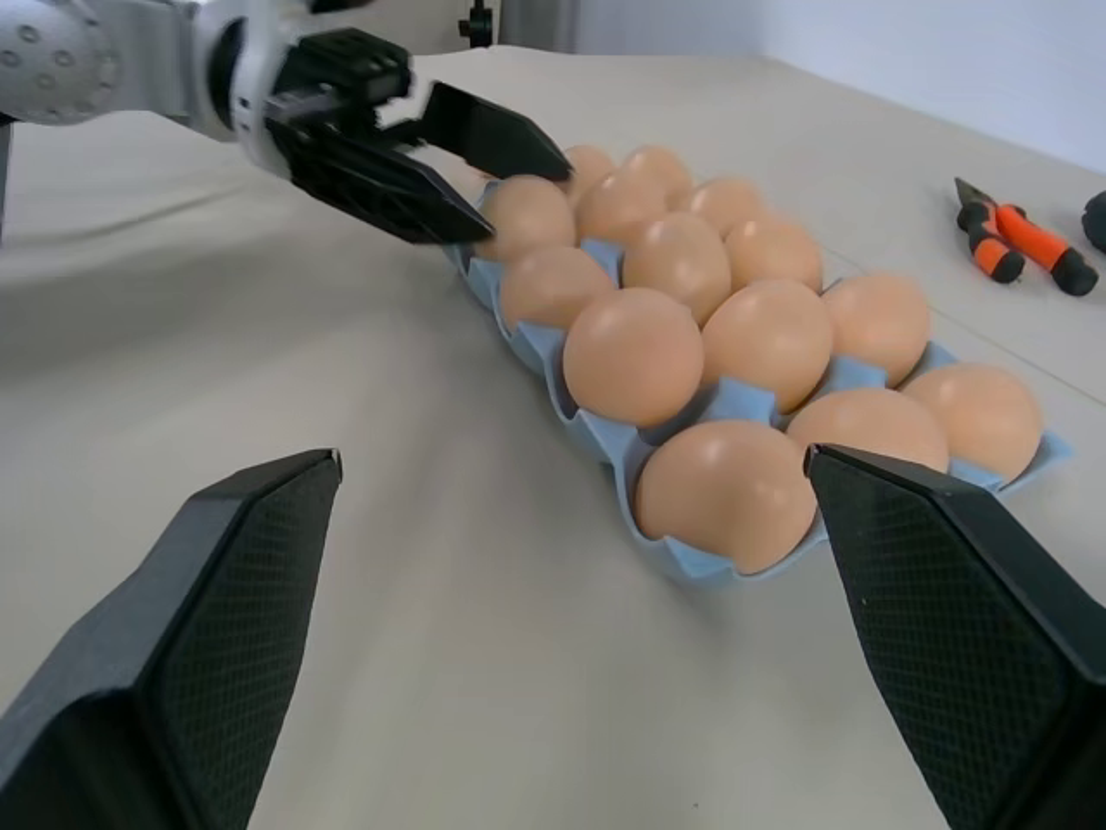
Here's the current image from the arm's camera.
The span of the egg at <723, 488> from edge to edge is 44 millimeters.
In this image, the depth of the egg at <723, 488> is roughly 171 millimeters.
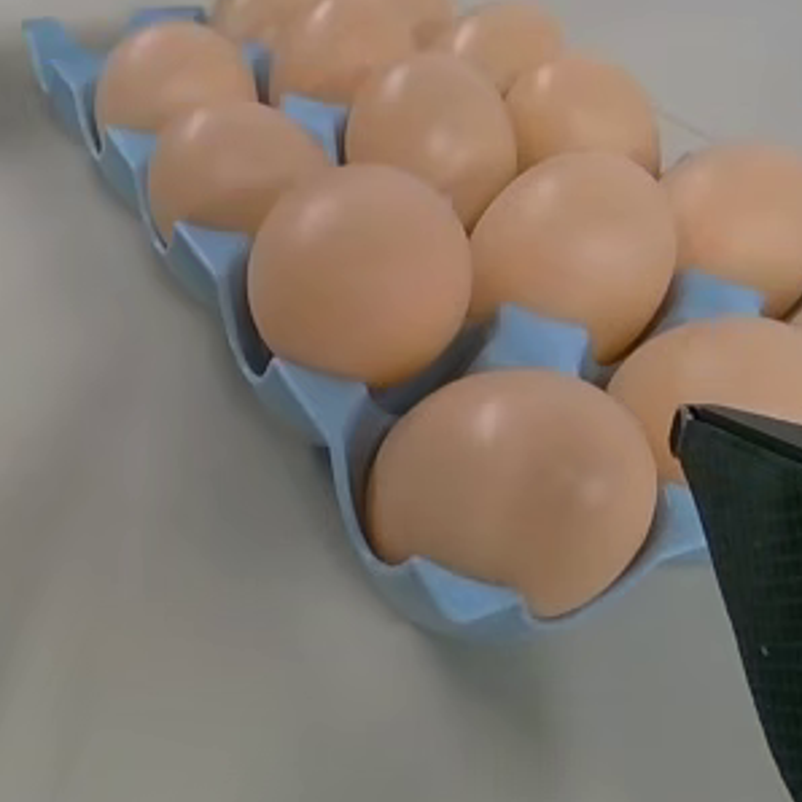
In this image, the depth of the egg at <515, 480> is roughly 164 millimeters.
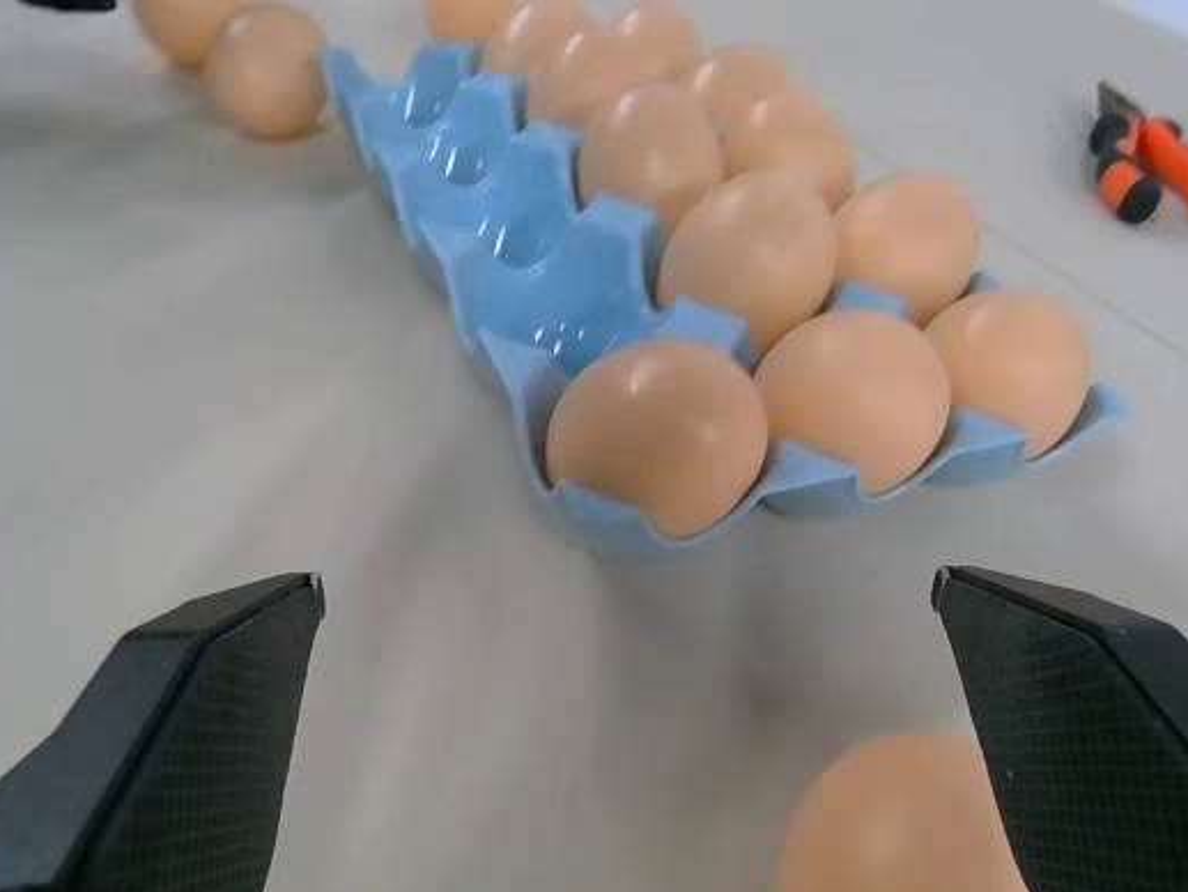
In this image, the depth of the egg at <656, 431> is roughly 172 millimeters.
